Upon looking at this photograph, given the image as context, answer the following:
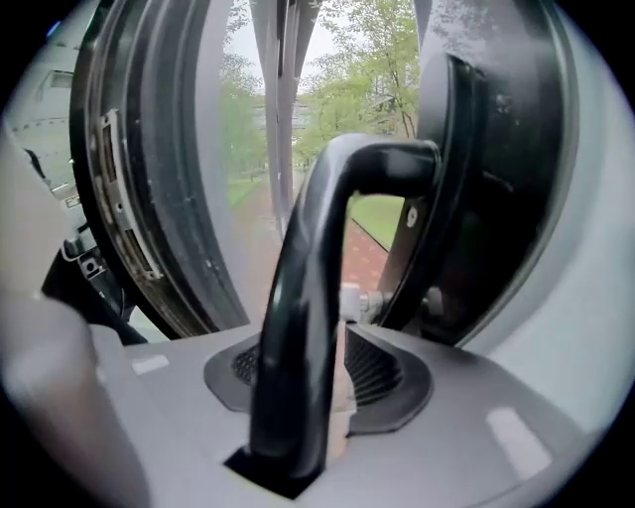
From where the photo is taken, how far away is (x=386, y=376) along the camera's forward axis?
64mm

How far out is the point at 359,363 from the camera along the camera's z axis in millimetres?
90

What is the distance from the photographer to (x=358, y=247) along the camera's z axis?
7.382 feet

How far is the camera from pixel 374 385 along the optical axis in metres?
0.076

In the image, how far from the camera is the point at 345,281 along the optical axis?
166.4 centimetres

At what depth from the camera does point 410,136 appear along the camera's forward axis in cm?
267.9

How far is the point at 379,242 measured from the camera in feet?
7.712
